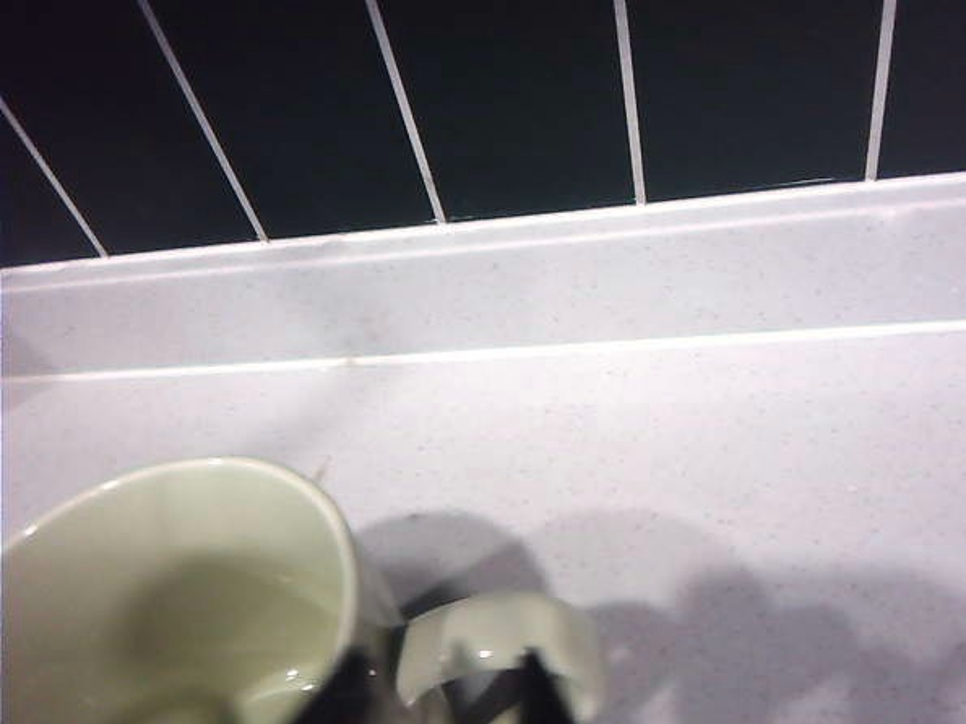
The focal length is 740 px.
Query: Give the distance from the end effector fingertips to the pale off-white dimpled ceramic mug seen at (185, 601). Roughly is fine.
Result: ~0.11 m.
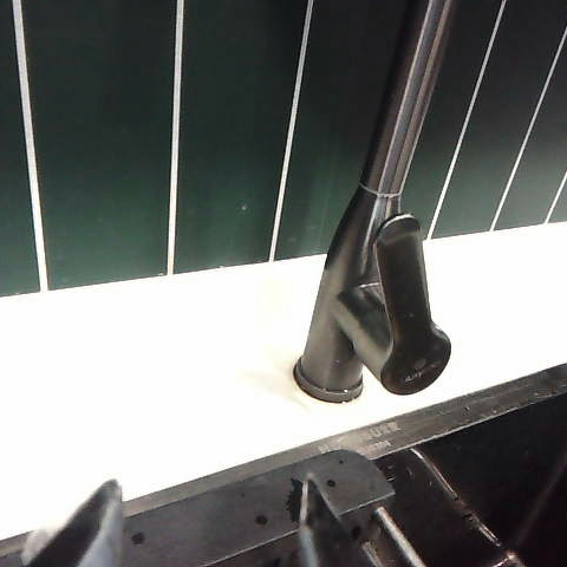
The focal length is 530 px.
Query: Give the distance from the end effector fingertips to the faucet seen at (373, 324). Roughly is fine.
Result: ~0.21 m.
